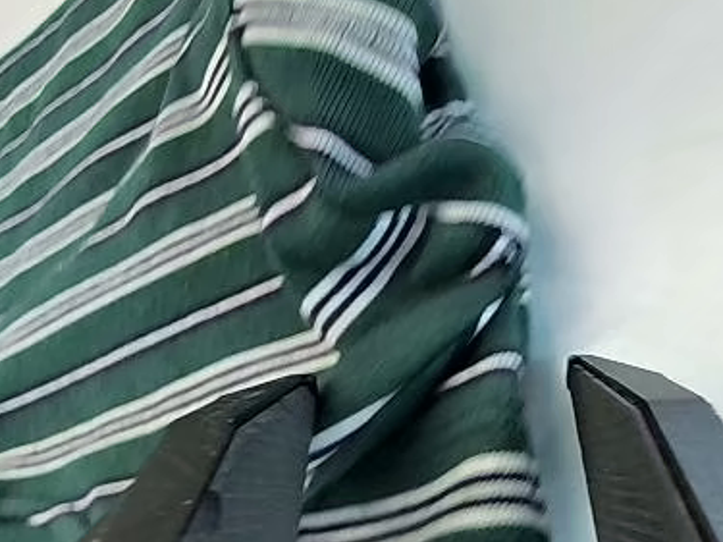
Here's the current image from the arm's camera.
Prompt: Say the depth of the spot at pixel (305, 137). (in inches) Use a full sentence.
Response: The distance from the camera to the spot at pixel (305, 137) is 4.7 in.

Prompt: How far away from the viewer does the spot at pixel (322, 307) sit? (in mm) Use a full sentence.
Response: The z-distance from the camera to the spot at pixel (322, 307) is 115 mm.

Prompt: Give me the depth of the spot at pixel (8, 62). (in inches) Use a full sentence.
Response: The distance between the lens and the spot at pixel (8, 62) is 11.5 in.

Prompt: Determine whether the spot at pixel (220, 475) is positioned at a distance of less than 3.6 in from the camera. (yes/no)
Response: yes

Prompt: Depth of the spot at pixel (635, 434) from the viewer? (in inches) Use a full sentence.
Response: The distance between the lens and the spot at pixel (635, 434) is 2.6 in.

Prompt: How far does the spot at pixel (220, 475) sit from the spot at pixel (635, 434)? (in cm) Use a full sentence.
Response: The spot at pixel (220, 475) lies at a distance from the spot at pixel (635, 434) of about 4.9 cm.

